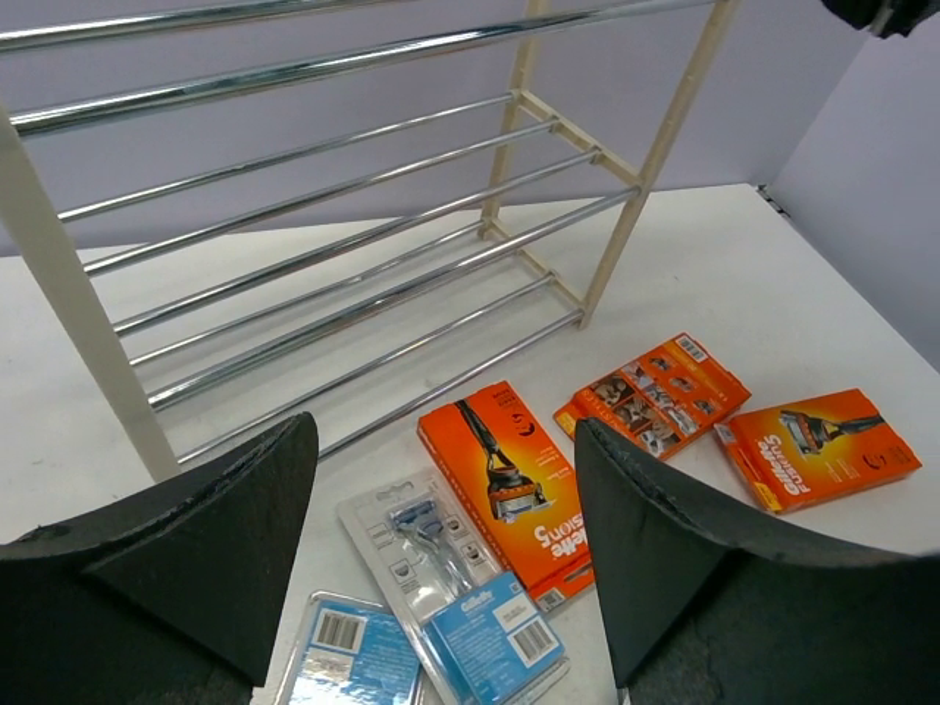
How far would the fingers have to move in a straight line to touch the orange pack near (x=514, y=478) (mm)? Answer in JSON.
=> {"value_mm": 364}
